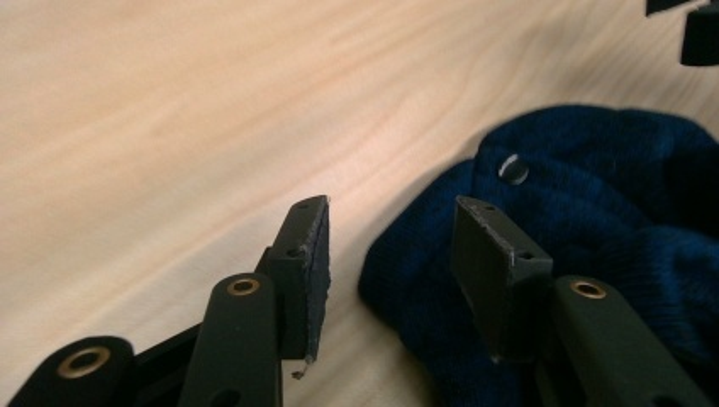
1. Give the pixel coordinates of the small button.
column 512, row 168
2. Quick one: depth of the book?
book not visible
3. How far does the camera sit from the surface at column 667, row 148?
17 cm
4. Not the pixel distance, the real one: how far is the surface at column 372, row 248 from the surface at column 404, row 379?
5 cm
